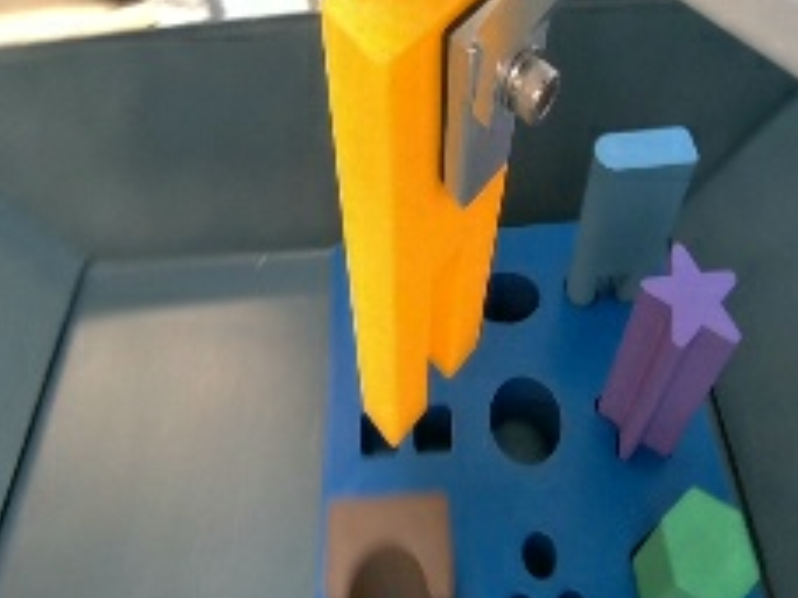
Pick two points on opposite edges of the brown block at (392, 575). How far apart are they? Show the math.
Real size ≈ 4.7 cm
Endpoints: (327, 575), (453, 575)
Apparent size = 453 − 327 = 126 px
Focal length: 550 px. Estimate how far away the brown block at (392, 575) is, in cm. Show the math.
Depth = focal length × real size ÷ apparent size = 550 × 4.7 ÷ 126 = 20.5 cm
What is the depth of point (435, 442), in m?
0.377
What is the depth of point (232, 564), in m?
0.350
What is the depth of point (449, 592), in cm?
19.7
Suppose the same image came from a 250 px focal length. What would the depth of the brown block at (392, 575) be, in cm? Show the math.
Depth = focal length × real size ÷ apparent size = 250 × 4.7 ÷ 126 = 9.3 cm
